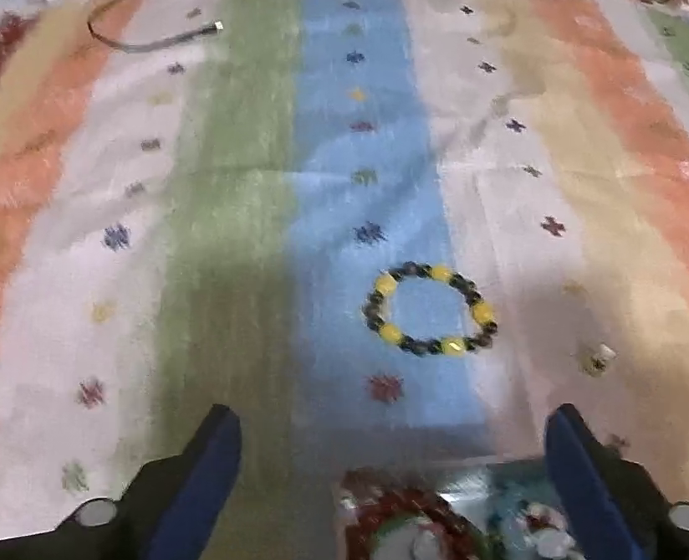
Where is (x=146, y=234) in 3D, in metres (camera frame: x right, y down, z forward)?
(-0.147, -0.033, 0.360)

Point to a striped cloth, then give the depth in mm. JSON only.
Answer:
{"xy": [257, 235], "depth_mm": 367}

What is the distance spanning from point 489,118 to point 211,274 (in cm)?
28.4

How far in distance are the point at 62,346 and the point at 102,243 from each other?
0.279 feet

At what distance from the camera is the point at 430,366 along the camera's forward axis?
1.030 ft

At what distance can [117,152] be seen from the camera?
0.419 meters

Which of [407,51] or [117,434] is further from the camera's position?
[407,51]

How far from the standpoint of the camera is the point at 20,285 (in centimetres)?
33.5

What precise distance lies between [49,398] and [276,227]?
0.657 ft

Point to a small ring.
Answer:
[596,358]

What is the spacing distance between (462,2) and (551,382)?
0.506 metres

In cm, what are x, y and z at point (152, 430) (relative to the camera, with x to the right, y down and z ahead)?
(-11.5, 8.8, 28.1)

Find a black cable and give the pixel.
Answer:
(165, 38)

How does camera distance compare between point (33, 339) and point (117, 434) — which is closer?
point (117, 434)

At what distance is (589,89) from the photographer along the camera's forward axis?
481 mm

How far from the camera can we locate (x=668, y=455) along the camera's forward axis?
0.881ft

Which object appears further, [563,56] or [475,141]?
[563,56]

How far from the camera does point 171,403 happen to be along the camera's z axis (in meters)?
0.292

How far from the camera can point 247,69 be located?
48.6cm

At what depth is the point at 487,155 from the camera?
1.357 feet
